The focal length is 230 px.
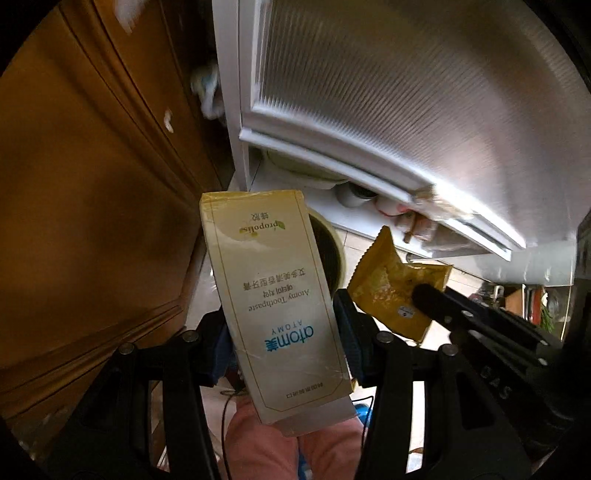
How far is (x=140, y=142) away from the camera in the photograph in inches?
6.06

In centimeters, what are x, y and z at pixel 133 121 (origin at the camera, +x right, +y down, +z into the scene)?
(-12.3, -8.8, 13.0)

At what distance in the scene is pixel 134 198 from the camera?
7.08 inches

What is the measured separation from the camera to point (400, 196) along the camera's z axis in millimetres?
275

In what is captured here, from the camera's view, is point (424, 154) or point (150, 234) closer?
point (424, 154)

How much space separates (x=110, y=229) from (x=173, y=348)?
0.505ft

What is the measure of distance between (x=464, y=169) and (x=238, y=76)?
0.827 feet

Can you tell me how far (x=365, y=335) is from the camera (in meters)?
0.08

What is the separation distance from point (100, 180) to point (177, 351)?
0.457ft

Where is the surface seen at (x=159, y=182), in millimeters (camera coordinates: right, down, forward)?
(-149, -59, 223)

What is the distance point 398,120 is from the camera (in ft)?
0.58

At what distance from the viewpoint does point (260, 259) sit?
92 millimetres

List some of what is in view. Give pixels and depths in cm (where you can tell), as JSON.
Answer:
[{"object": "bin", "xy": [332, 255], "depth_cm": 45.4}, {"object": "cream toothpaste box", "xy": [275, 295], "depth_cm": 9.1}, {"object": "brown wooden cabinet", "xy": [92, 203]}]

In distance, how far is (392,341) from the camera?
0.230ft

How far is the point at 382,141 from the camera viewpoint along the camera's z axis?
0.21 m

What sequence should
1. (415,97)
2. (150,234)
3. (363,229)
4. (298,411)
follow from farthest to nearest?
1. (363,229)
2. (150,234)
3. (415,97)
4. (298,411)

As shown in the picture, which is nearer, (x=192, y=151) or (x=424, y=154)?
(x=424, y=154)

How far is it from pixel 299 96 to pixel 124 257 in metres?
0.24
